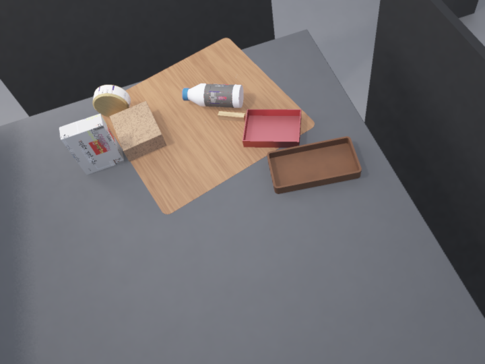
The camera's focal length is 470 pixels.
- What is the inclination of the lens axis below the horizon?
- 56 degrees
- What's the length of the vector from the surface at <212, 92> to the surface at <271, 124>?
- 6.1 inches
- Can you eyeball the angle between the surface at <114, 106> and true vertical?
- 0 degrees
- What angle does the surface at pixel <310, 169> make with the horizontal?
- 0 degrees
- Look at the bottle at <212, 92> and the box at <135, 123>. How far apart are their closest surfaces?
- 3.2 inches
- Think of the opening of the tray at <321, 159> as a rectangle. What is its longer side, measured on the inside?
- 6.8 inches
